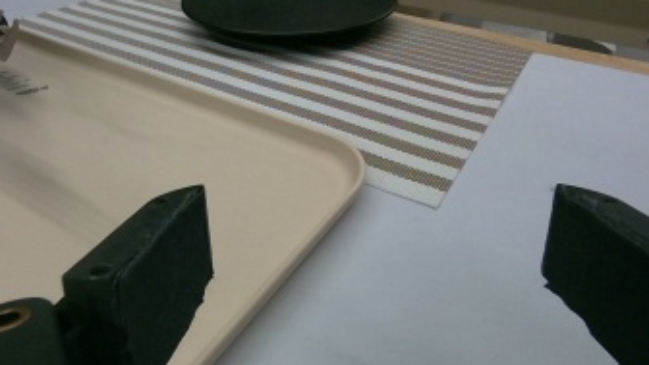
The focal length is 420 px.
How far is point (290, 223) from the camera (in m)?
0.197
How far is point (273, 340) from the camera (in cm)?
15.2
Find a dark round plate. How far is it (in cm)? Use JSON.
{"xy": [282, 2], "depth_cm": 43.5}
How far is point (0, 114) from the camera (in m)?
0.267
